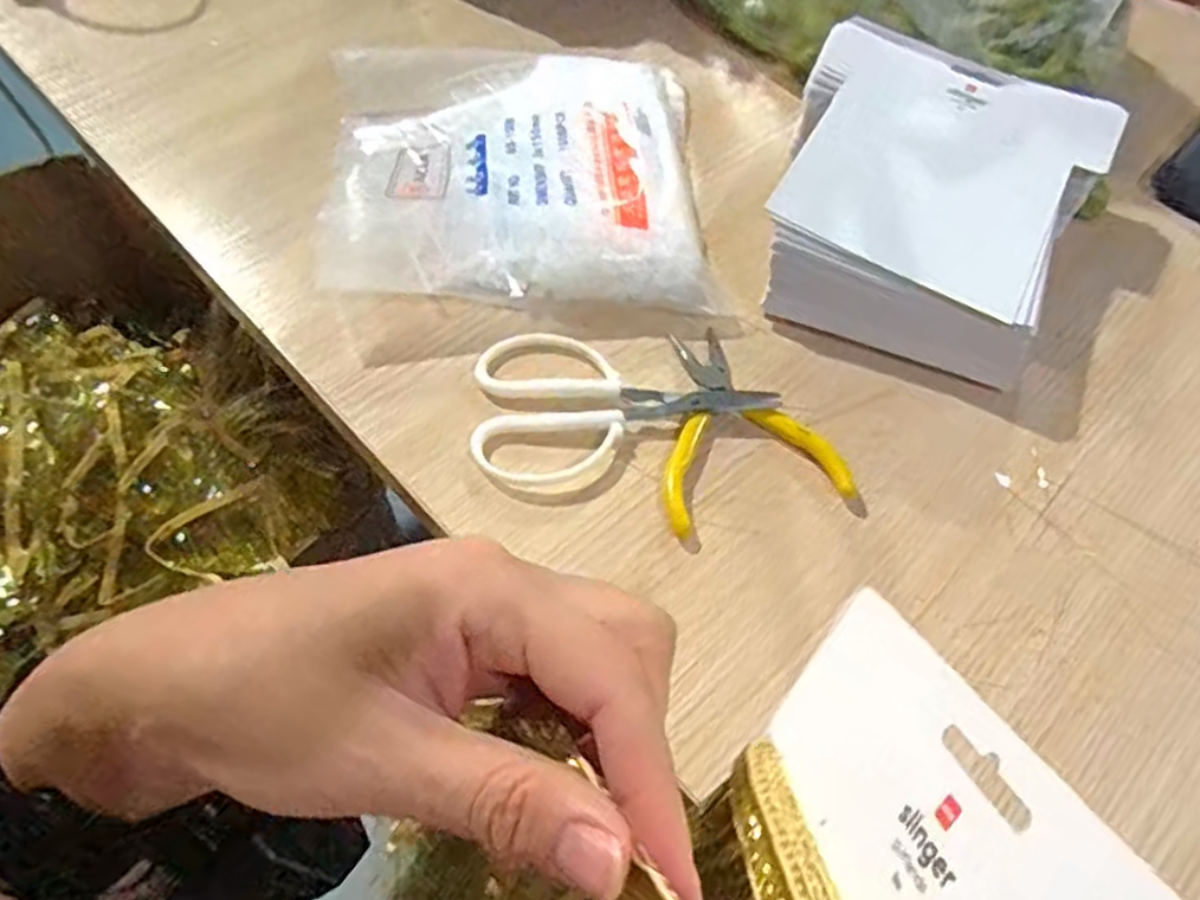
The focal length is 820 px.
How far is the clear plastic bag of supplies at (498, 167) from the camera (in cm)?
45.9
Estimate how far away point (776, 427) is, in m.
0.390
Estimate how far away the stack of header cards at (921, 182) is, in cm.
44.9
